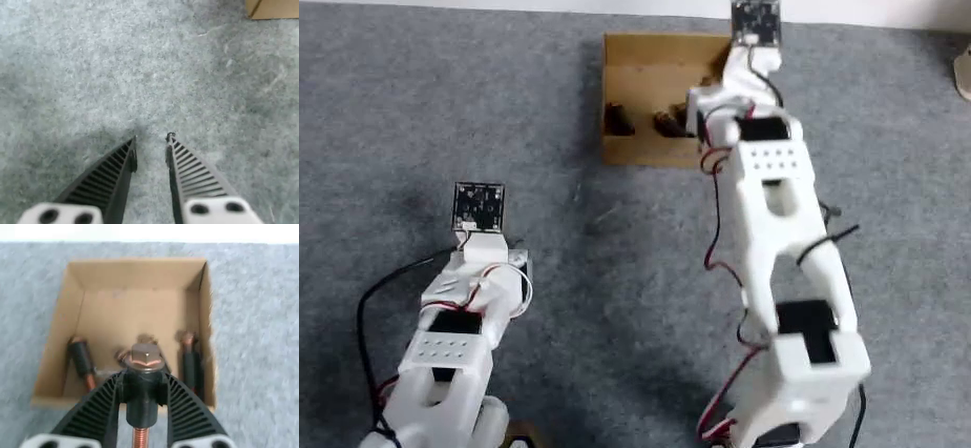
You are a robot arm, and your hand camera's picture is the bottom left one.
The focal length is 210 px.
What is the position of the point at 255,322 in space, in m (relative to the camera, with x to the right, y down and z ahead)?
(0.118, -0.017, 0.247)

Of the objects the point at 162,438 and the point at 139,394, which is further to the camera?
the point at 162,438

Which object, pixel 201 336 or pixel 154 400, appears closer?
pixel 154 400

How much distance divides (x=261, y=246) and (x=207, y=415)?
0.287m

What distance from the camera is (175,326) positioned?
0.829 ft

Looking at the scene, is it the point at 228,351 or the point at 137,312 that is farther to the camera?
the point at 137,312

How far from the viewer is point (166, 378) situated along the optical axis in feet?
0.382

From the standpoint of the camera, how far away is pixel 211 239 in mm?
304

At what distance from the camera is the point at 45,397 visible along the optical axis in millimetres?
200

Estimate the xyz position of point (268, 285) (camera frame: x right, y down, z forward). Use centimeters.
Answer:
(14.2, -6.4, 26.6)

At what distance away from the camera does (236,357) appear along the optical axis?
0.232 m

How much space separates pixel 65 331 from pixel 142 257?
0.504ft

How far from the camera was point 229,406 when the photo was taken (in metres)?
0.212

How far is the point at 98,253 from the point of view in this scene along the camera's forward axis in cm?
31.4

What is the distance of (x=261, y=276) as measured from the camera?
0.272 m

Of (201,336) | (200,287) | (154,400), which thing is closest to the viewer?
(154,400)

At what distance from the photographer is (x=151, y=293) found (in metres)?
0.275

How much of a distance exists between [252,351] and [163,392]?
0.517 feet

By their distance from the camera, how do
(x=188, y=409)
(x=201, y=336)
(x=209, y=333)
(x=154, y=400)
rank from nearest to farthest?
(x=188, y=409)
(x=154, y=400)
(x=209, y=333)
(x=201, y=336)

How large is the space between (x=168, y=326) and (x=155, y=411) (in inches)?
5.67

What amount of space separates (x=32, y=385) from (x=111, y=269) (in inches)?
6.27

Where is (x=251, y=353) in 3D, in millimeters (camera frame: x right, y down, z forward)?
(106, 19, 232)

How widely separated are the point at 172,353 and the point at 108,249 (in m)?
0.190
